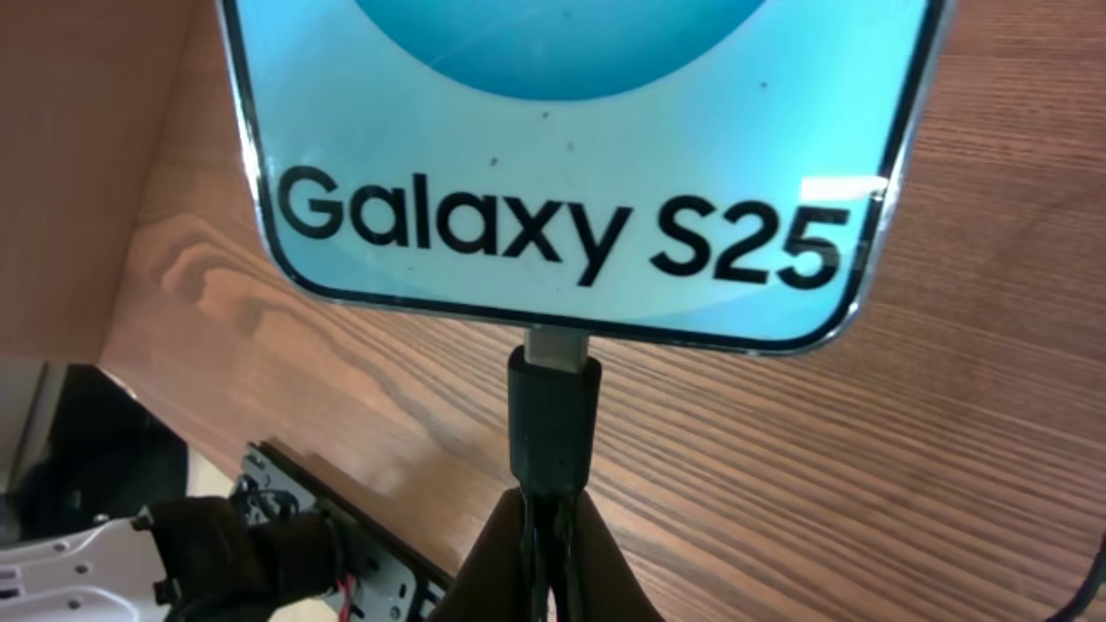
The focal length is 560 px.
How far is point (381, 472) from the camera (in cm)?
46.0
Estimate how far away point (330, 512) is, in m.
0.450
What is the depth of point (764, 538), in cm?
30.7
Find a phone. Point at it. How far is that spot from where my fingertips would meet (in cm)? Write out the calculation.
Where the fingertips would meet: at (546, 515), depth ≈ 9.5 cm
Phone: at (605, 166), depth ≈ 5.9 cm
Ahead = object depth − fingertip depth = 5.9 − 9.5 = -3.6 cm
Right of the fingertips ≈ 0.6 cm
Down from the fingertips ≈ -5.0 cm
Straight-line distance = √(ahead² + right² + down²) = √((-3.6)² + 0.6² + (-5.0)²) = 6.2 cm
